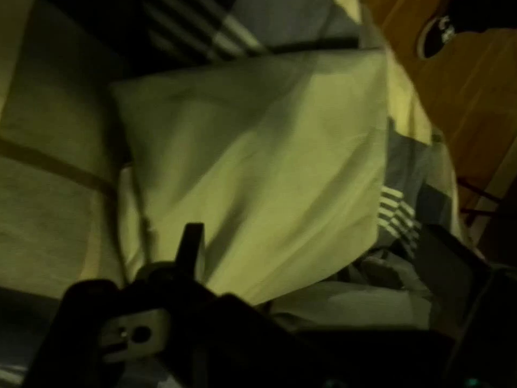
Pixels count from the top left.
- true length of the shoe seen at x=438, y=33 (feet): 0.5
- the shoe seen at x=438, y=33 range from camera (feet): 4.7
